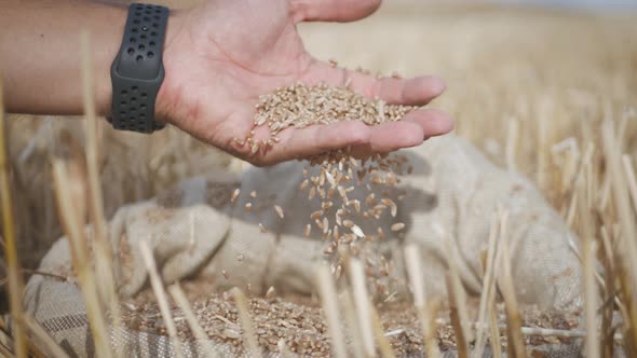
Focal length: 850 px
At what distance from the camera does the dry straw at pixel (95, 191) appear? About 19.1 inches.
